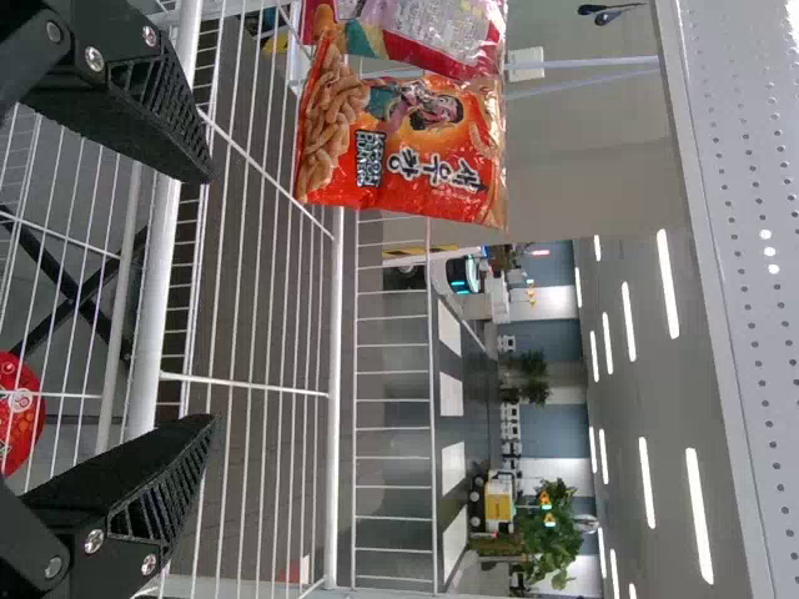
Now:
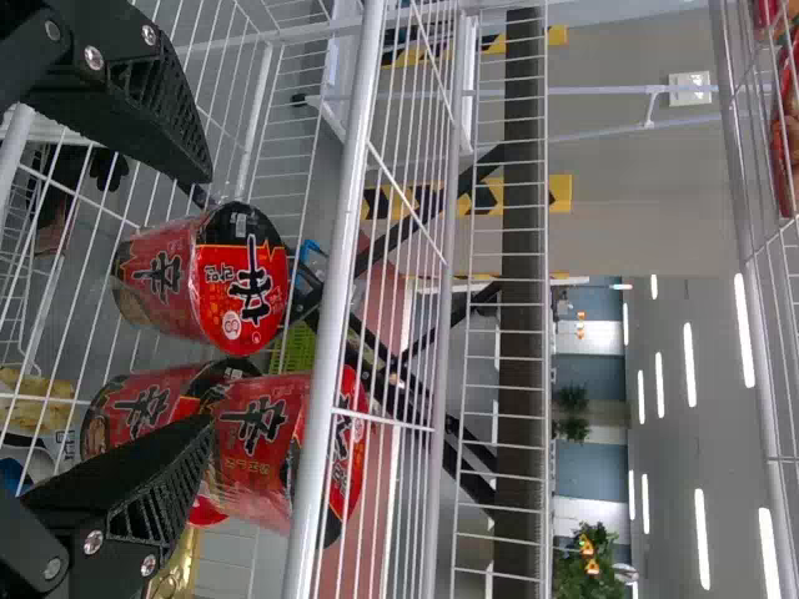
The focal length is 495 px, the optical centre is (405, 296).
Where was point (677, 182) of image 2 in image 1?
[614, 143]
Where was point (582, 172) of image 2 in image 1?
[524, 138]
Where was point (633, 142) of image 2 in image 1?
[571, 106]
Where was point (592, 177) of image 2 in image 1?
[534, 143]
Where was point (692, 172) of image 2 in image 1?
[628, 133]
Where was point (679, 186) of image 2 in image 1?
[617, 147]
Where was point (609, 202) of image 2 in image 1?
[552, 166]
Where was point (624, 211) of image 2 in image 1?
[567, 174]
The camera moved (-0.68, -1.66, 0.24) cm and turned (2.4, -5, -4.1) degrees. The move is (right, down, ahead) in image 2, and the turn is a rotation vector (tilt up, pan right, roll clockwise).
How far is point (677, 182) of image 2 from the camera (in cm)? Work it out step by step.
Match in image 1: (614, 143)
Lens distortion: small
Without the rotation = (614, 143) rotated by (-2.4, 5, 4.1) degrees = (674, 177)
Parallax in y = 177 − 182 = -5 px, too small to triangulate
Depth by eye ≈ 146.1 cm
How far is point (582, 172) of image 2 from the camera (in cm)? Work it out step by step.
Match in image 1: (524, 138)
Lens distortion: small
Without the rotation = (524, 138) rotated by (-2.4, 5, 4.1) degrees = (580, 167)
Parallax in y = 167 − 172 = -5 px, too small to triangulate
Depth by eye ≈ 156.2 cm
